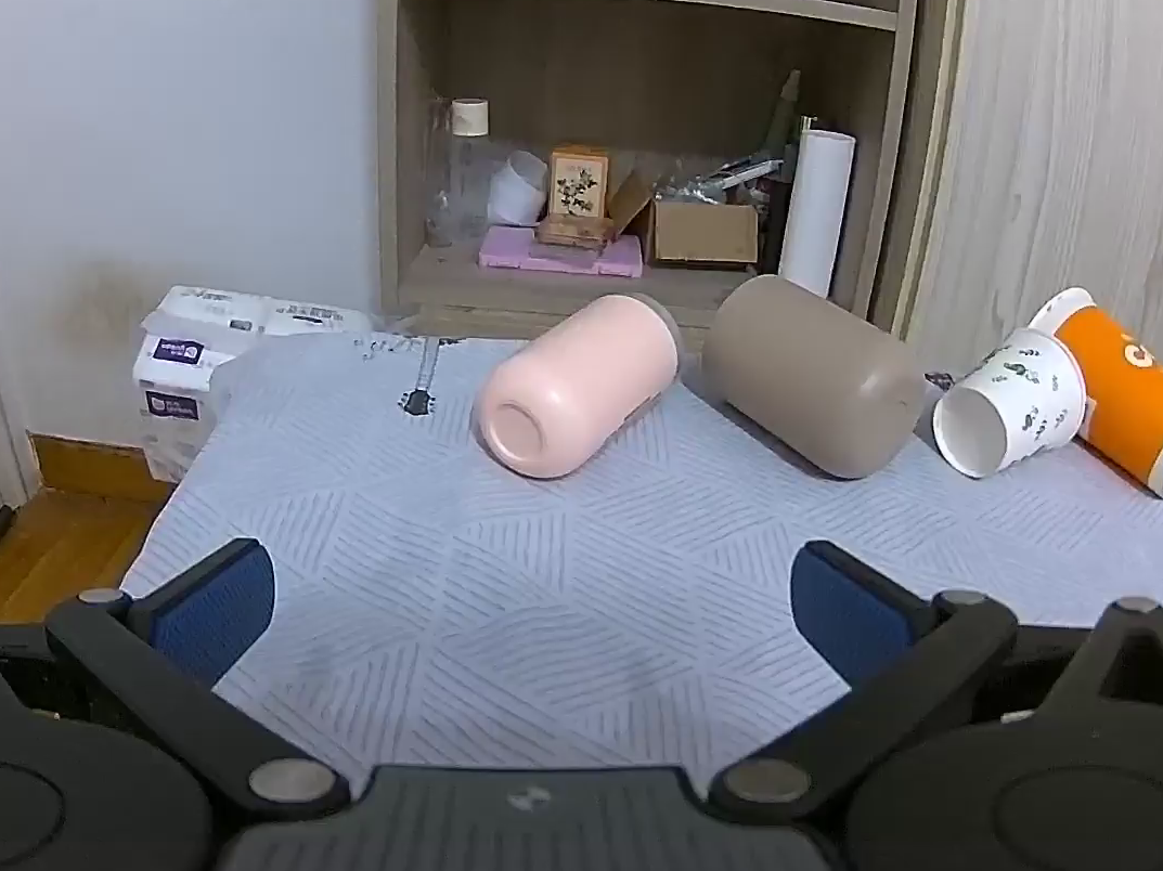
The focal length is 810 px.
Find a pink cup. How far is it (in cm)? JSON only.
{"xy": [580, 384], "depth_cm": 36.2}
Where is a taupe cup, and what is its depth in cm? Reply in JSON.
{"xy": [813, 373], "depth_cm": 37.3}
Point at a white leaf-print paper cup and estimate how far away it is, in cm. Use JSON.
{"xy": [1010, 400], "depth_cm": 37.0}
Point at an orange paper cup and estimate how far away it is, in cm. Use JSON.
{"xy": [1138, 394], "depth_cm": 37.7}
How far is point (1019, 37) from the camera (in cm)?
56.8
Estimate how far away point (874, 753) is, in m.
0.06
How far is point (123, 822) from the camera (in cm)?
5.1
